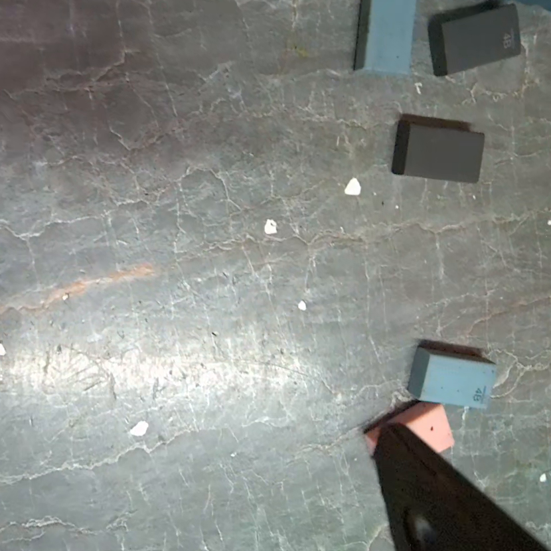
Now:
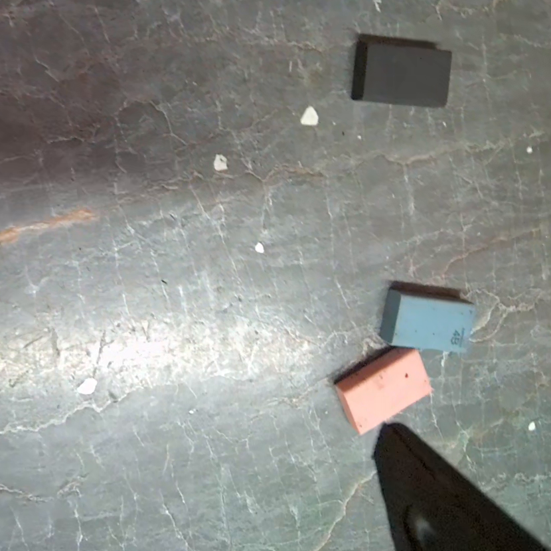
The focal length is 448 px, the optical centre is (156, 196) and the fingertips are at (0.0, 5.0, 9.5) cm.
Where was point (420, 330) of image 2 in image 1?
[446, 387]
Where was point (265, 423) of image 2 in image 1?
[299, 467]
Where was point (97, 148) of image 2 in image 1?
[160, 210]
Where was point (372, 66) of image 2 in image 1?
[412, 145]
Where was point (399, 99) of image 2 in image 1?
[434, 174]
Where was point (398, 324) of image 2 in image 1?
[426, 381]
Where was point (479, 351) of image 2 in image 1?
[497, 406]
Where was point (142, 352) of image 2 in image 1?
[191, 399]
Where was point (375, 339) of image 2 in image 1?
[403, 392]
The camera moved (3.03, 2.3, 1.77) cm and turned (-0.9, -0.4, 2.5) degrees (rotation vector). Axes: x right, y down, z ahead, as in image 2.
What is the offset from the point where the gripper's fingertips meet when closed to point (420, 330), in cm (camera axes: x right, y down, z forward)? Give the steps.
In image 1: (446, 387)
Lens distortion: small
Corrected for the turn = (446, 387) rotated by (0.9, 0.4, -2.5) degrees = (457, 367)
Parallax in x = 457 - 420 = 37 px
Pixels from centre = 457 - 156 = 301 px
Depth = (focal length · move right - pixels from centre · move ahead) / parallax = (448 · 3.03 - 301 · 1.77) / 37 = (1357.44 - 532.77) / 37 = 824.67 / 37 = 22.3 cm
Right of the camera ≈ 13.2 cm
Down from the camera ≈ 6.3 cm
Offset = (right, down, depth) - fingertips = (13.2, 6.3, 22.3) - (0.0, 5.0, 9.5) = (13.2, 1.3, 12.8) cm
Between the fingers? no
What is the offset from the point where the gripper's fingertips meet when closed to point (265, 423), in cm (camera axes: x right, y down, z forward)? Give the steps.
In image 1: (299, 467)
Lens distortion: small
Corrected for the turn = (299, 467) rotated by (0.9, 0.4, -2.5) degrees = (313, 452)
Parallax in x = 313 - 265 = 48 px
Pixels from centre = 313 - 156 = 157 px
Depth = (focal length · move right - pixels from centre · move ahead) / parallax = (448 · 3.03 - 157 · 1.77) / 48 = (1357.44 - 277.89) / 48 = 1079.55 / 48 = 22.5 cm
Right of the camera ≈ 5.5 cm
Down from the camera ≈ 10.7 cm
Offset = (right, down, depth) - fingertips = (5.5, 10.7, 22.5) - (0.0, 5.0, 9.5) = (5.5, 5.7, 13.0) cm
Between the fingers? no
